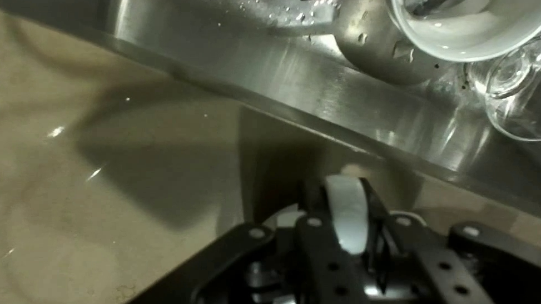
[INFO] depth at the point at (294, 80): 36.0 cm
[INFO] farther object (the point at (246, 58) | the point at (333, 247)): the point at (246, 58)
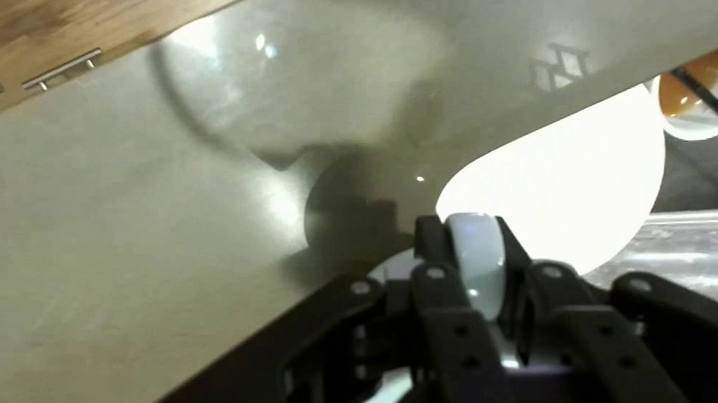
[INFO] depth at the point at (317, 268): 23.1 cm
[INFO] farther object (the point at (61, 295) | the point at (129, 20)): the point at (129, 20)
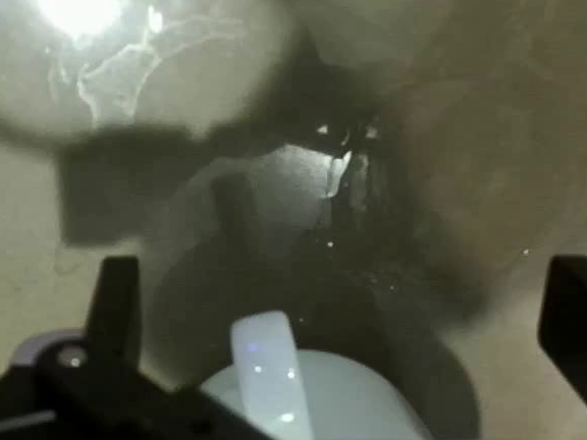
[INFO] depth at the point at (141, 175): 19.2 cm
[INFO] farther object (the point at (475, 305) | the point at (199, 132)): the point at (475, 305)
